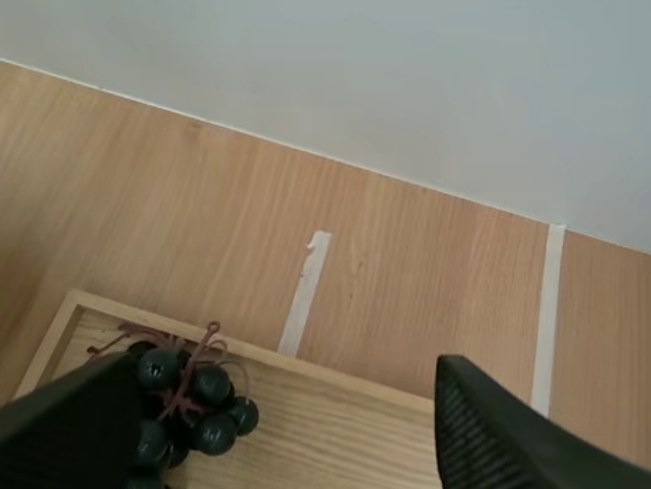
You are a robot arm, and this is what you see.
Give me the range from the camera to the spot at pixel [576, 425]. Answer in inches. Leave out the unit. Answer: 13.5
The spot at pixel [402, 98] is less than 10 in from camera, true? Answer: no
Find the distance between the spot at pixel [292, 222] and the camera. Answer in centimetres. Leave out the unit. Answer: 38.0
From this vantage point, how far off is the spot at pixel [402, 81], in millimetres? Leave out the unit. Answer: 311
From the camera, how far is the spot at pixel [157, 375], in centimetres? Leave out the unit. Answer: 28.3
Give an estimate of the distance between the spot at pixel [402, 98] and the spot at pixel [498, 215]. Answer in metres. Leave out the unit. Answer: 0.127
